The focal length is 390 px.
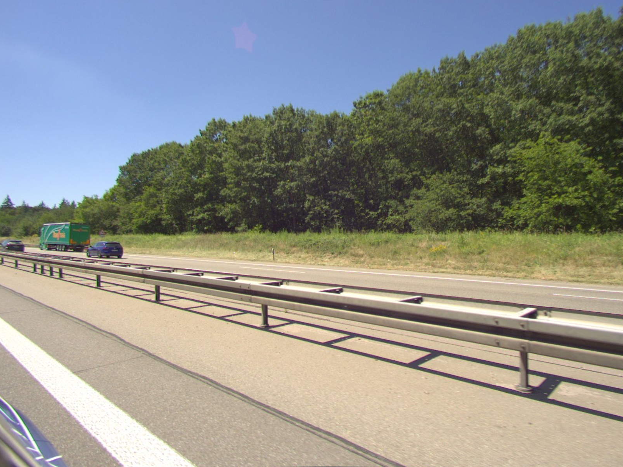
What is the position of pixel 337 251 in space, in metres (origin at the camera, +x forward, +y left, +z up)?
(32.53, -2.20, -1.48)

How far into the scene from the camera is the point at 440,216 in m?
35.9

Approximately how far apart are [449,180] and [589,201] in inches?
480

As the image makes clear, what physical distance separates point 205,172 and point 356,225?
101 ft

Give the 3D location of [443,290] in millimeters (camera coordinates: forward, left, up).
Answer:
(13419, -4626, -1959)

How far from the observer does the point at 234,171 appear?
59.4m

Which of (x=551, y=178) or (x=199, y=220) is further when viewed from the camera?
(x=199, y=220)

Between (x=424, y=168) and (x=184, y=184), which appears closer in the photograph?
(x=424, y=168)

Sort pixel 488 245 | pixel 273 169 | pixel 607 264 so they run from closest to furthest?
pixel 607 264 → pixel 488 245 → pixel 273 169

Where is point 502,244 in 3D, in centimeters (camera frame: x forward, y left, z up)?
(2496, -1254, -69)

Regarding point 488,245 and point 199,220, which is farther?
point 199,220

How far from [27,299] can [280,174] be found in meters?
46.7

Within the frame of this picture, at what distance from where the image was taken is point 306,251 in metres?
35.4

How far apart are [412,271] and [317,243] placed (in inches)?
473

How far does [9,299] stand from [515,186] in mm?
39758

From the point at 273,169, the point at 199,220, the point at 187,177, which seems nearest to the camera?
the point at 273,169

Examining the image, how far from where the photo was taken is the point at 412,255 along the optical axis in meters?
28.2

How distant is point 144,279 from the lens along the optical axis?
891 cm

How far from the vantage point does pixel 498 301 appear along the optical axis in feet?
34.5

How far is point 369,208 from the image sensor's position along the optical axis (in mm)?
58026

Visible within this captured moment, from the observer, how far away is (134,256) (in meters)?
32.3

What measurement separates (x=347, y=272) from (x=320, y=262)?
8.40m

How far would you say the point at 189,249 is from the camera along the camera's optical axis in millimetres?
49764
